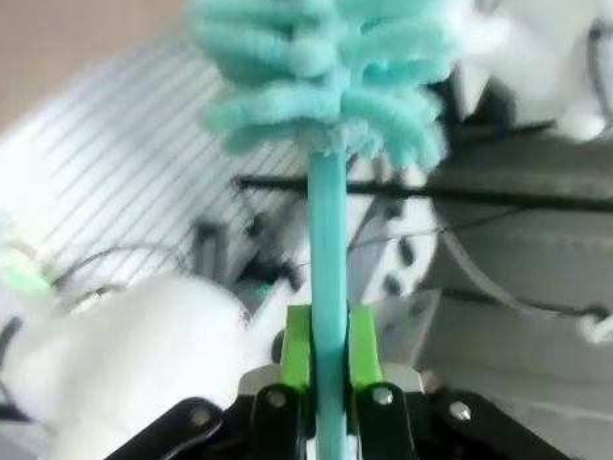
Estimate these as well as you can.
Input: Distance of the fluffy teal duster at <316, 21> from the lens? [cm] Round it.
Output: 11 cm
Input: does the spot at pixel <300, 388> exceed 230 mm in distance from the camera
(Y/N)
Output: N
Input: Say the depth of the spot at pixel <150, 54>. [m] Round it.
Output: 0.70 m
